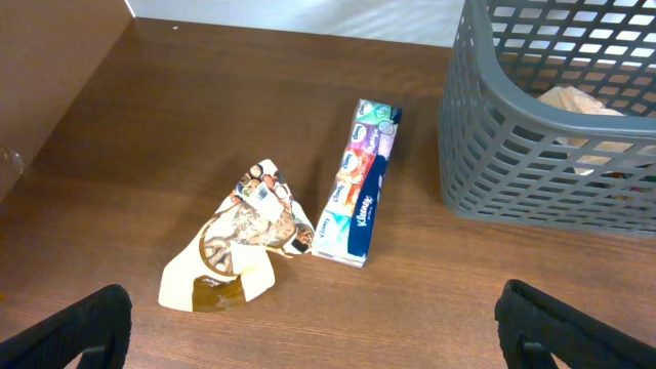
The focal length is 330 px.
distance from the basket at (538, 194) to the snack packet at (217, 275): 16 inches
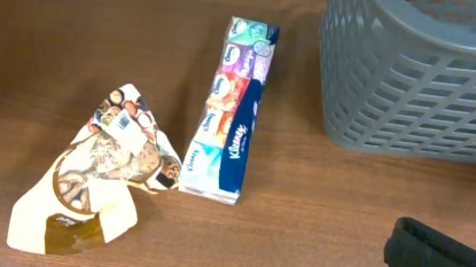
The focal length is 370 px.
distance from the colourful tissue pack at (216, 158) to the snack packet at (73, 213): 7 inches
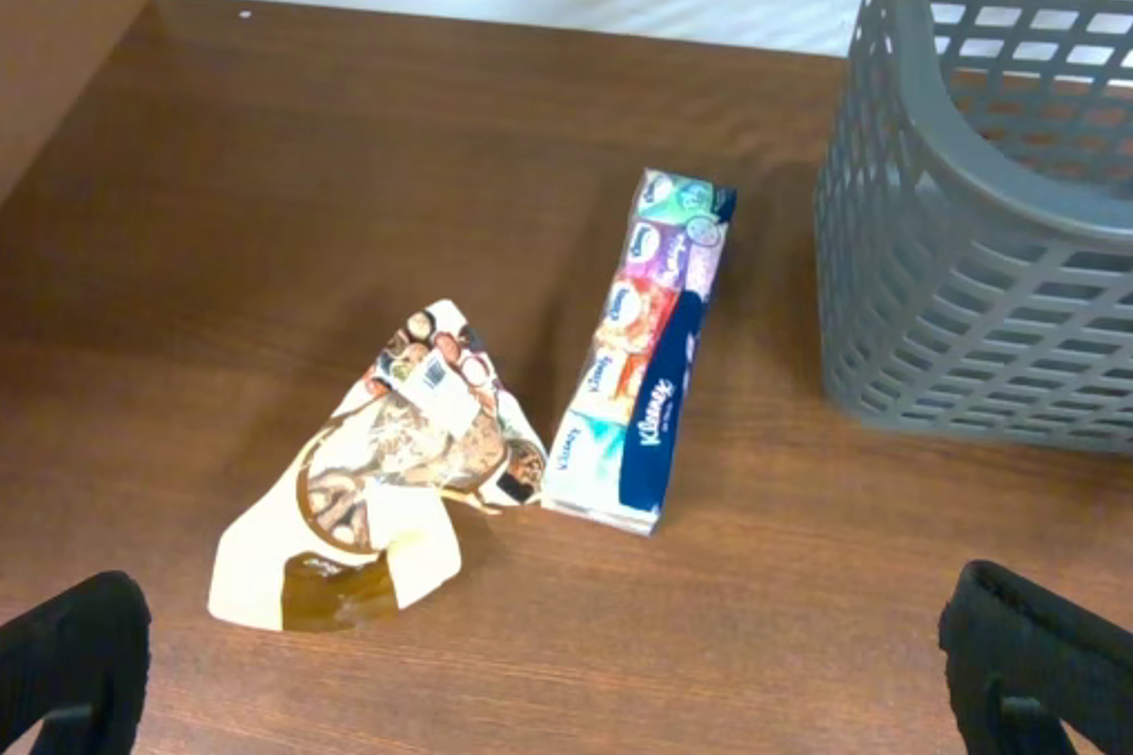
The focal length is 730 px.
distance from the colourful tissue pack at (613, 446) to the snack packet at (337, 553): 7 inches
